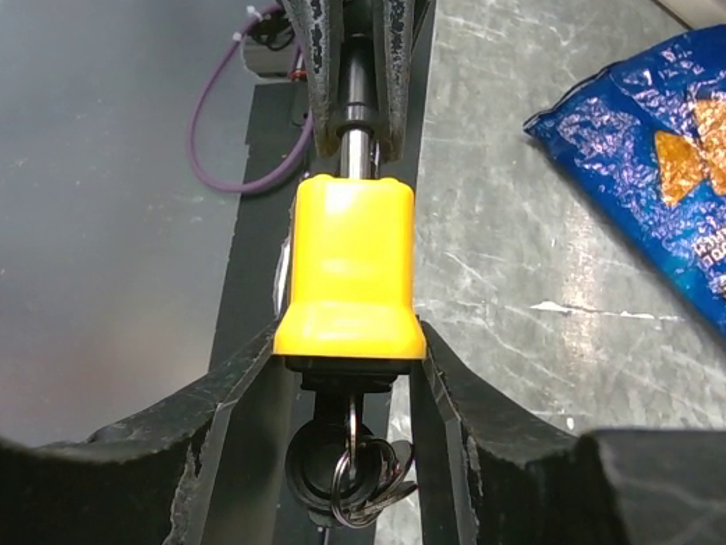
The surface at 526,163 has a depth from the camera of 459 millimeters.
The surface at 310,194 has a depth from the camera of 106 millimeters.
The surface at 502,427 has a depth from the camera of 79 millimeters.
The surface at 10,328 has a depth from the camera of 515 millimeters.
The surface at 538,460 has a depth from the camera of 41 millimeters.
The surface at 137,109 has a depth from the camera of 555 millimeters.
